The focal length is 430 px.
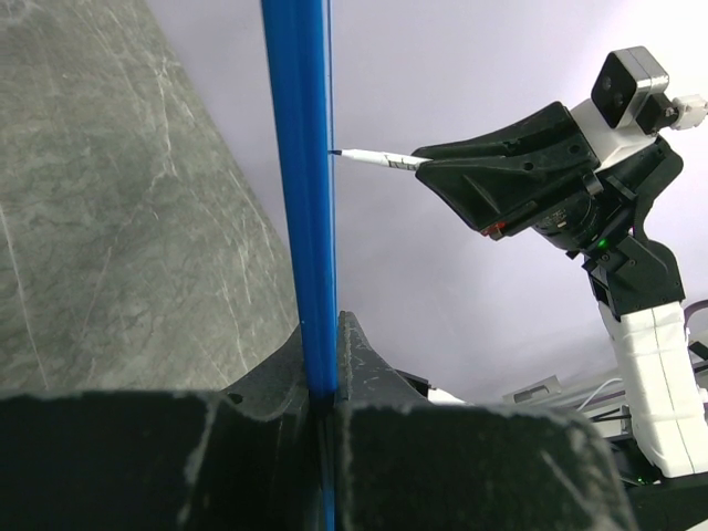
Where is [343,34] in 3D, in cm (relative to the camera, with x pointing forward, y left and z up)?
(64.5, 1.3, 35.0)

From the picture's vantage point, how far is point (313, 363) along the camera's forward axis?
8.3cm

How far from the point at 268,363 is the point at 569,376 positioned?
2.670 feet

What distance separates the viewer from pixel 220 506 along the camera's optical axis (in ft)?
0.123

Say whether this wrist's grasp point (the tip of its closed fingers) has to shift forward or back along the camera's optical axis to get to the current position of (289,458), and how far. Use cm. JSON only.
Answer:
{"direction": "back", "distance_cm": 9.8}

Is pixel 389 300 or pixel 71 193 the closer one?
pixel 71 193

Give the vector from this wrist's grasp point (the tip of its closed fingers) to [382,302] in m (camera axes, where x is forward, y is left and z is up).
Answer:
(0.620, -0.059, -0.043)

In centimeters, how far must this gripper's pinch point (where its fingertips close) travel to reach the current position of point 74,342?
25.1

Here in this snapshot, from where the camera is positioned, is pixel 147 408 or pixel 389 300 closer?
pixel 147 408

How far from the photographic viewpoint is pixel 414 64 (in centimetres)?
64.5

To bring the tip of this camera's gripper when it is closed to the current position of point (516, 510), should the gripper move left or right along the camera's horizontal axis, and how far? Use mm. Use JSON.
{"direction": "right", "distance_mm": 17}

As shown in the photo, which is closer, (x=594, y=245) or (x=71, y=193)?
(x=71, y=193)

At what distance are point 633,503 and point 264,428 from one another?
1.668ft

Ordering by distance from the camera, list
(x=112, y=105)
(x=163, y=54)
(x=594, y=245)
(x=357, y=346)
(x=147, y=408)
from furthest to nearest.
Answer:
(x=163, y=54) > (x=112, y=105) > (x=594, y=245) > (x=357, y=346) > (x=147, y=408)

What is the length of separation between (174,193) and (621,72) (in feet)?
1.447

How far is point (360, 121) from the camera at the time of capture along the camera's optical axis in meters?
0.679

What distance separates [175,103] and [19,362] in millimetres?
429

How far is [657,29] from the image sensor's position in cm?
59.1

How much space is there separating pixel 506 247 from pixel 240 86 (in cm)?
50.0

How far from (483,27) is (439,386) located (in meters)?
0.600

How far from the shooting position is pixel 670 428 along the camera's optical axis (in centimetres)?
40.9

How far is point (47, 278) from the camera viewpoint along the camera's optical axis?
1.013 ft

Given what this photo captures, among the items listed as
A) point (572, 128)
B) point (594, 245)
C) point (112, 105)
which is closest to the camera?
point (572, 128)

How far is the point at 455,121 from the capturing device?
66.2 cm

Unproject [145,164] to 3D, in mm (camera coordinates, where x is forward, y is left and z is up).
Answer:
(470, 226, 114)

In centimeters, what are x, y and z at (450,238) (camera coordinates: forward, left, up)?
(71.9, -16.3, 5.0)

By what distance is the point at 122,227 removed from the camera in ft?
1.307
